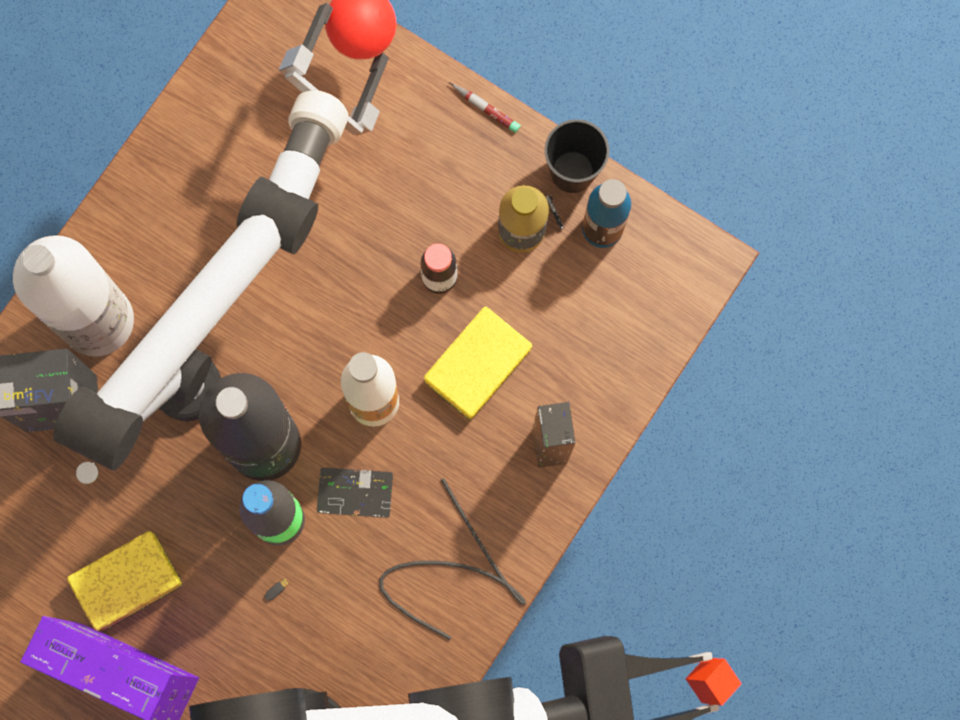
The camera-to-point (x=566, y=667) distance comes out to 1.89 meters.
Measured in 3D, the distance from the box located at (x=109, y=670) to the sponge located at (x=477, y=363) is 0.56 meters.
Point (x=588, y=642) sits 1.88 meters from the camera.
